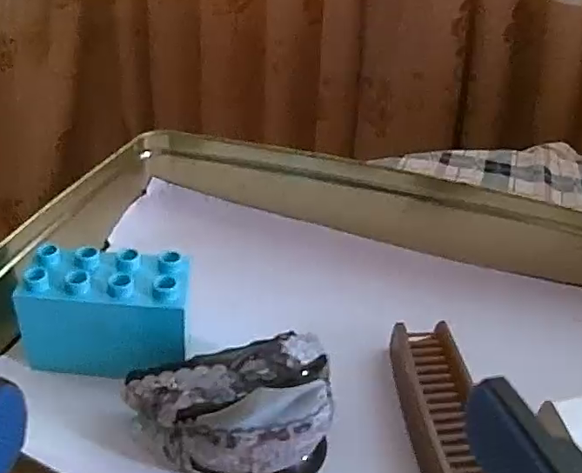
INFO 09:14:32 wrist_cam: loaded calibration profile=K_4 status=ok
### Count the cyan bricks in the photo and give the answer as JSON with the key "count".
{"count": 1}

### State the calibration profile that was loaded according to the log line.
Profile K_4

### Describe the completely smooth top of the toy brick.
The top of the toy brick isn't smooth; it has raised round studs.

### Looking at this photo, is the grey patterned hair clip at x=243, y=410 or pixel x=22, y=145 farther from where the picture was taken?
pixel x=22, y=145

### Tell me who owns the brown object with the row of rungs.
I can't tell from the photo who owns the brown object.

